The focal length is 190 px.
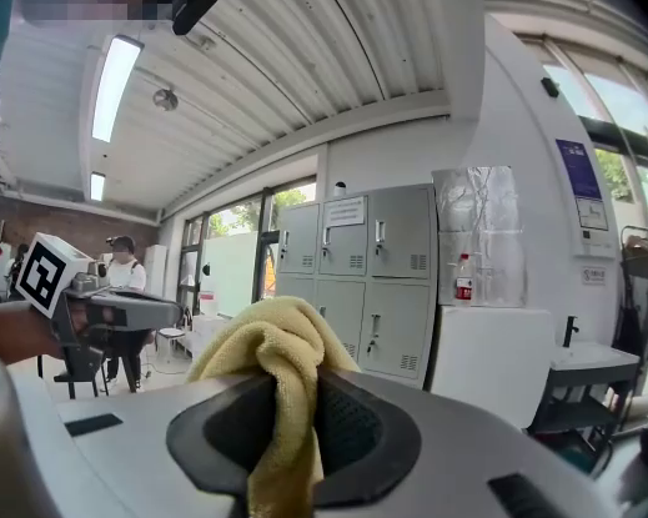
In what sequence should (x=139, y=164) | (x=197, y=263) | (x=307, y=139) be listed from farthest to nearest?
(x=197, y=263) → (x=139, y=164) → (x=307, y=139)

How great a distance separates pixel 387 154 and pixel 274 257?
64.53 inches

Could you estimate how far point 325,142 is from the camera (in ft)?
5.733

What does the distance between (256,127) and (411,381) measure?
248.4cm

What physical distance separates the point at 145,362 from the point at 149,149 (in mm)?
3037

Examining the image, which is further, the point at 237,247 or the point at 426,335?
the point at 237,247

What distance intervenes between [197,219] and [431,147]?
161.88 inches

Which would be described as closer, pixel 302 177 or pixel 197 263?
pixel 302 177

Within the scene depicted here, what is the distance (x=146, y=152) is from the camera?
1.753 meters

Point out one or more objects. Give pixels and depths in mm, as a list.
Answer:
- cloth [295,411]: 80 mm

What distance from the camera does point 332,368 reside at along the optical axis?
0.094m

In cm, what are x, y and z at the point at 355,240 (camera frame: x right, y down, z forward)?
(16.2, -9.7, 98.3)

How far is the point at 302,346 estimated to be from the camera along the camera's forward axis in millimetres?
92

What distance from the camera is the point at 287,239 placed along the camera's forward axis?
3.944 feet

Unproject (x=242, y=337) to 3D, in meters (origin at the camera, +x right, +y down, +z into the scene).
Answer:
(-0.042, 0.041, 0.088)

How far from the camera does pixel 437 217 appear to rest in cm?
87.8

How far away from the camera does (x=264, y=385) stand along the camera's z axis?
76mm

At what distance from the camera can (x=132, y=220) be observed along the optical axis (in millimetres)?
3221
